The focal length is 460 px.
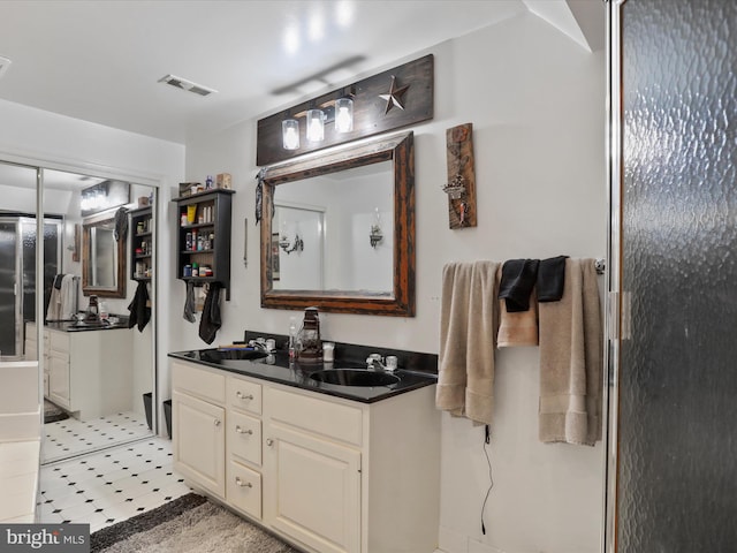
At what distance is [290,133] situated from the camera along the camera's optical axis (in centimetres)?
273

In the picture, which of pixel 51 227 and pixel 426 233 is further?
pixel 51 227

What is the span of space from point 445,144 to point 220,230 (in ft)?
5.90

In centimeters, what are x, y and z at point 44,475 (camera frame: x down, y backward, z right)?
(129, -302, -211)

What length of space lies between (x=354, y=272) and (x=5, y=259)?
2.35m

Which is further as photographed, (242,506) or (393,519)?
(242,506)

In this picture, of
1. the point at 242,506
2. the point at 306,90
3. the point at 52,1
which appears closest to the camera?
the point at 52,1

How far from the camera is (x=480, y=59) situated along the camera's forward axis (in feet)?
6.88

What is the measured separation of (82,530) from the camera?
204 centimetres

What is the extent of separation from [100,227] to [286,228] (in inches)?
62.1

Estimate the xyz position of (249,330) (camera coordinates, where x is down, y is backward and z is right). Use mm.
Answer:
(369, -3201, -821)

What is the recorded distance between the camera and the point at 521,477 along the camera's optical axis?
195 cm

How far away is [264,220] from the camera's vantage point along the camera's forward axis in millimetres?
3043

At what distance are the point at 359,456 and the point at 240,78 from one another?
2114 millimetres

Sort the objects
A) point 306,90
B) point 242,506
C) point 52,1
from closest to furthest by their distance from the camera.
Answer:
point 52,1, point 242,506, point 306,90

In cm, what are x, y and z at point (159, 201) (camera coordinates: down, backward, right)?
(-60, -372, -167)

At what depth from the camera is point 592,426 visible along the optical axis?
1.69m

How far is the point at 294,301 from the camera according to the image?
9.32 feet

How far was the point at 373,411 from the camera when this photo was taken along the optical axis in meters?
1.83

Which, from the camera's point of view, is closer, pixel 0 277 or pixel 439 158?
pixel 439 158

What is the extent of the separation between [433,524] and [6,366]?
2.06 meters

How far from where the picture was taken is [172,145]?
3.74m

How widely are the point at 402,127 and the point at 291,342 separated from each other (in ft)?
4.38
